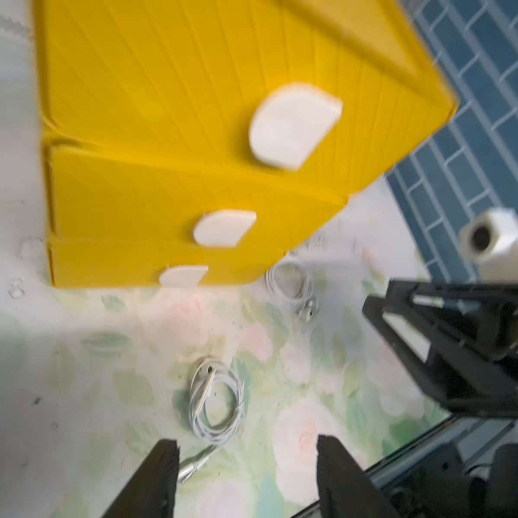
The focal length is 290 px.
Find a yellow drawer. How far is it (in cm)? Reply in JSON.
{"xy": [119, 197], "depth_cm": 14.7}
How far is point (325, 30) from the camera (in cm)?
10.2
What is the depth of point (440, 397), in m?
0.19
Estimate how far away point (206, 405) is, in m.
0.25
